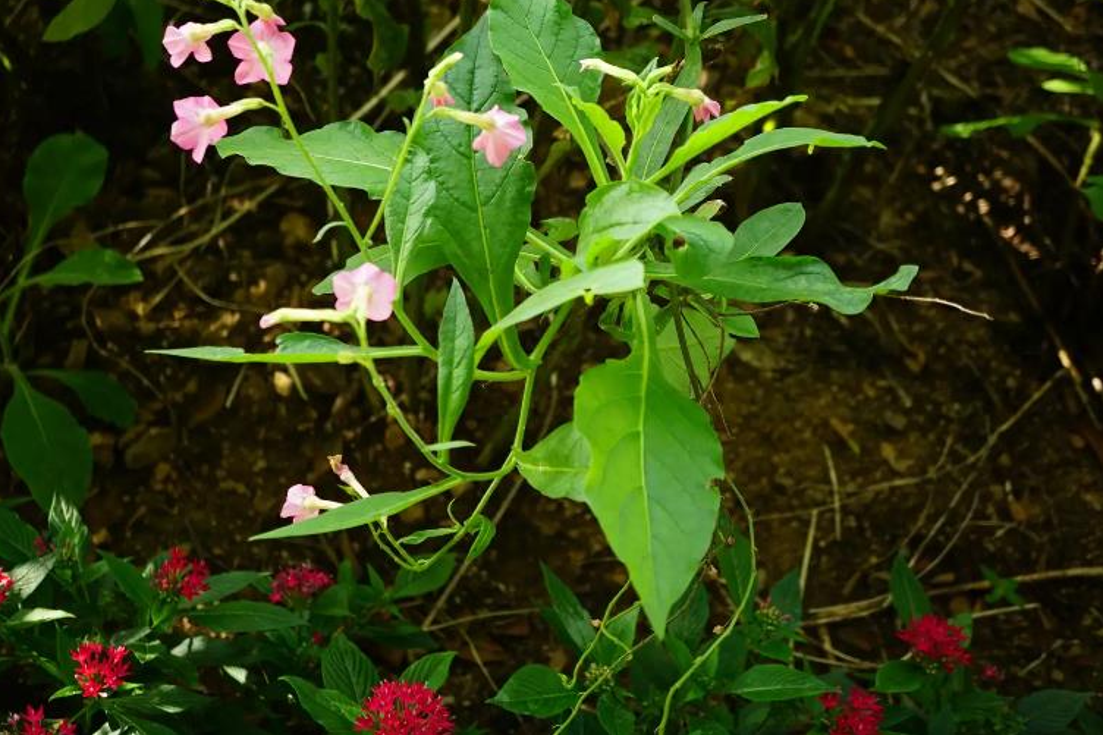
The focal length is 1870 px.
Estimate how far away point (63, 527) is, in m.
1.410
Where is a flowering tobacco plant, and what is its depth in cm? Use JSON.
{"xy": [530, 267], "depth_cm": 112.9}
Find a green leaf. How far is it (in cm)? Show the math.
Location: (650, 470)
Opposite edges: (632, 302), (662, 634)
Size in pixels = √((662 - 632)² + (634 - 302)²) = 333 px
Real size ≈ 16.9 cm
Distance from the camera = focal length · real size / size in pixels = 1870 · 16.9 / 333 = 94.9 cm
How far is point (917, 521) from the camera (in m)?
1.825
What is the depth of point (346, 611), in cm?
146.7
